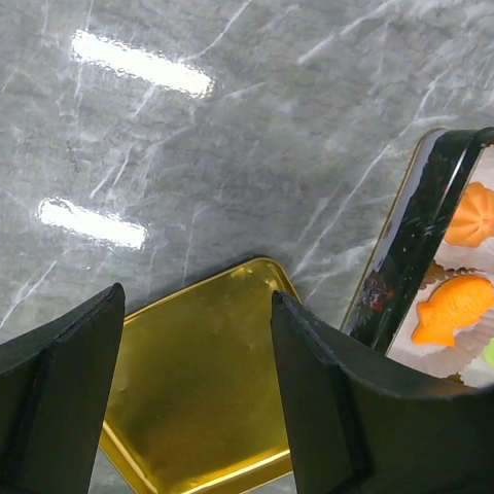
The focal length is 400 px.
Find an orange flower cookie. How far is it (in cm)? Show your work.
Pixel: (480, 214)
Opposite edges: (465, 246), (492, 190)
Size in pixels = √((492 − 465)² + (246 − 190)²) = 62 px
Actual size ≈ 3.9 cm
Distance from the camera = focal length × actual size ÷ size in pixels = 400 × 3.9 ÷ 62 = 25.2 cm
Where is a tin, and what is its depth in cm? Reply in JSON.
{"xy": [399, 278], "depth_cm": 24.0}
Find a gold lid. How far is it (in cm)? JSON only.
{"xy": [204, 401], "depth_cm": 30.5}
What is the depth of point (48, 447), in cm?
8.4
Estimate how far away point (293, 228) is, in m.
0.268
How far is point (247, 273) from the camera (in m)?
0.274
